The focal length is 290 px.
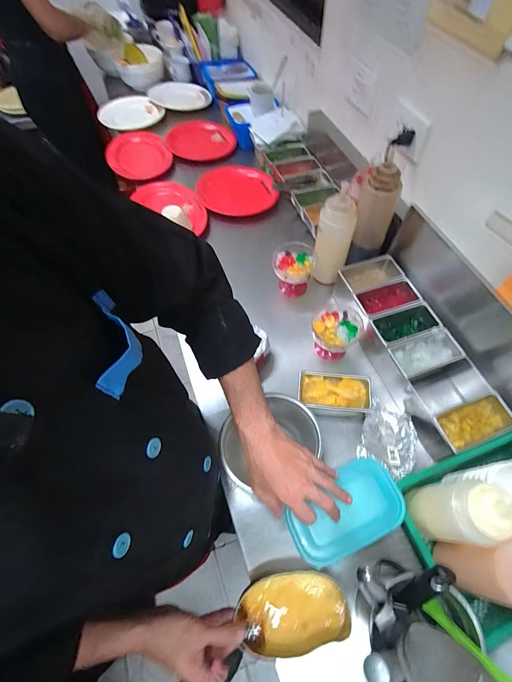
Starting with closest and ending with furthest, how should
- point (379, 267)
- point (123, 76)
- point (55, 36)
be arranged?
point (379, 267) < point (55, 36) < point (123, 76)

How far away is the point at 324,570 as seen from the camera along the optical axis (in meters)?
0.42

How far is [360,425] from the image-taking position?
1.862ft

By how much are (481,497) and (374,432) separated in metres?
0.23

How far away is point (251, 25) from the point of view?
120.7cm

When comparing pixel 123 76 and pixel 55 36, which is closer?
pixel 55 36

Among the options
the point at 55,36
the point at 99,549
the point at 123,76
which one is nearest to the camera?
the point at 99,549

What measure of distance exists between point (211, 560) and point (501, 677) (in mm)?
1081

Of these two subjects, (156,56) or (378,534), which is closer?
(378,534)

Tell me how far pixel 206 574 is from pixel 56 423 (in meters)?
1.20

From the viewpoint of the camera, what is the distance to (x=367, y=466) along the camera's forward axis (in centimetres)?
42.0

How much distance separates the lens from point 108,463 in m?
0.25

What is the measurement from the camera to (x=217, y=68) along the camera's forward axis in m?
1.31

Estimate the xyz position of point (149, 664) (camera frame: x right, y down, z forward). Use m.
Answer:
(-0.398, 1.230, 0.981)

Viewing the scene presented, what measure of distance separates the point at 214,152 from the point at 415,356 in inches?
41.41

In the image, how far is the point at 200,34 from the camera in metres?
1.31

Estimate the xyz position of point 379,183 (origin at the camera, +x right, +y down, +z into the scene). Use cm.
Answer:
(24.3, -28.9, 59.4)

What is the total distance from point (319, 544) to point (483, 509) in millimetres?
214

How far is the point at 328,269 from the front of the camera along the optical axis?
74.5 cm

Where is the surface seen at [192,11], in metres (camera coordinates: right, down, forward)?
(-0.211, -1.183, 1.305)

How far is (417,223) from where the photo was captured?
646 mm

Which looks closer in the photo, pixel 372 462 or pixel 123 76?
pixel 372 462

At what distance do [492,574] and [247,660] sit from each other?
1.10 m
